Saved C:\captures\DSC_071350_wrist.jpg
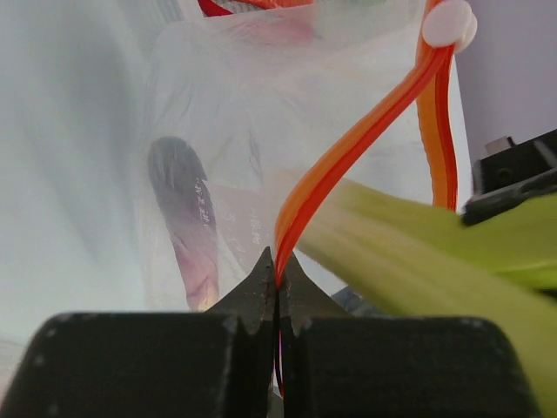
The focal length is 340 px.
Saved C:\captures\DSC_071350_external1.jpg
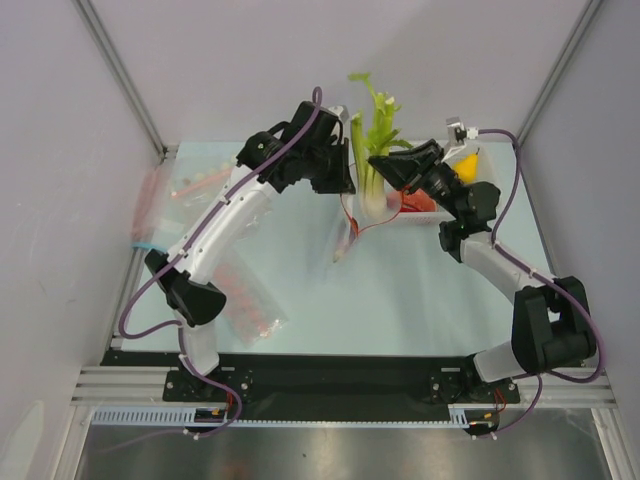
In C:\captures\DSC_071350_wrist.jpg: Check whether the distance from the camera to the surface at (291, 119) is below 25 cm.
No.
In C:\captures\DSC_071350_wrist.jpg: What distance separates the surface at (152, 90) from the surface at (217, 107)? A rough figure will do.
8 cm.
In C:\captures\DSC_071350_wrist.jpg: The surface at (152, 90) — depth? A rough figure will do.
38 cm.
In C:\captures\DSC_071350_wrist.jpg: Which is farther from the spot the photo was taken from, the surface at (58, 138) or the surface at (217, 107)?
The surface at (217, 107).
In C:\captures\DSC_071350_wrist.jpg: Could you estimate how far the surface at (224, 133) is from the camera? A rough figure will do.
44 cm.
